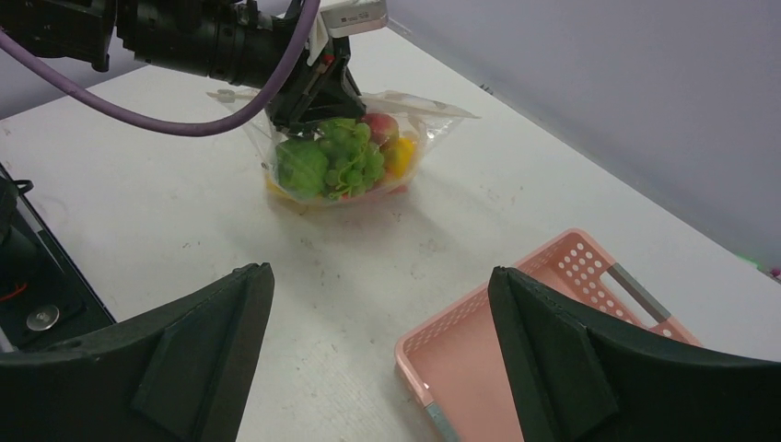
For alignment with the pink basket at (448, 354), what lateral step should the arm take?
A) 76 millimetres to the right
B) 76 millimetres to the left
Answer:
A
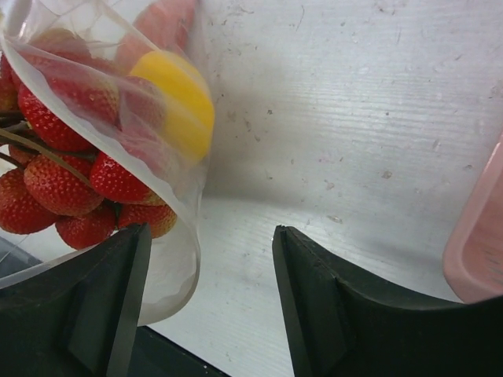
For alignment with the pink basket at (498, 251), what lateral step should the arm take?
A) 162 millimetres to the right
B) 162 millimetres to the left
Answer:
A
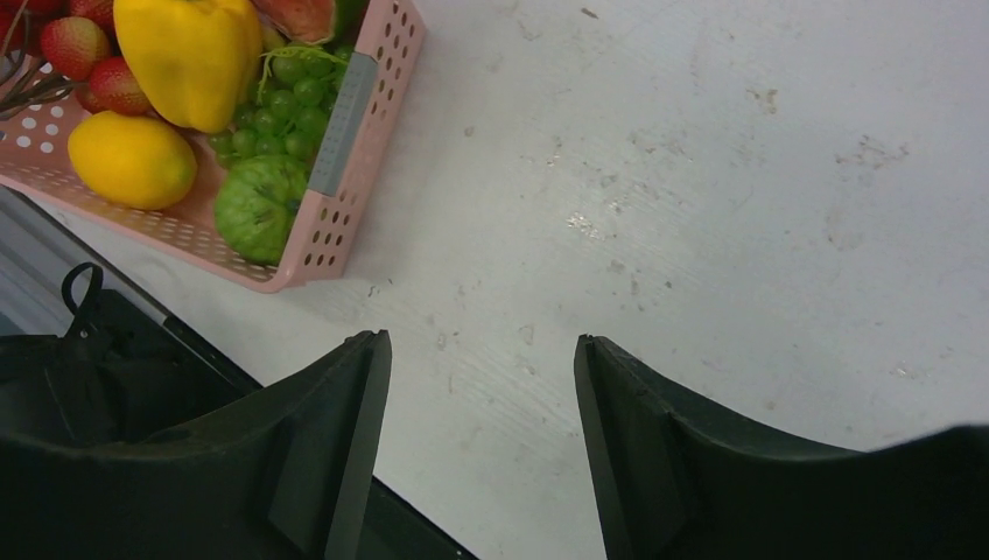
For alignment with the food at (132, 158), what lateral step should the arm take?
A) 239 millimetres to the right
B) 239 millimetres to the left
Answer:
B
